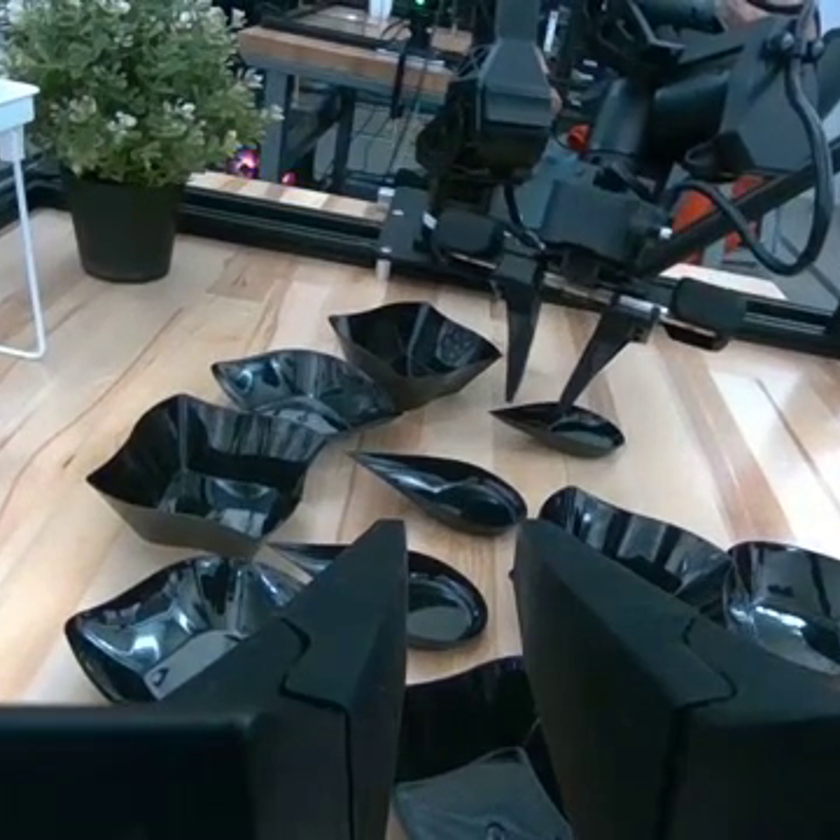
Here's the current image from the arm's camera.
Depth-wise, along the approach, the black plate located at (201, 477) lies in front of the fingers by ten inches.
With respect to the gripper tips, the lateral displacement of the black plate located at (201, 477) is four inches to the left.
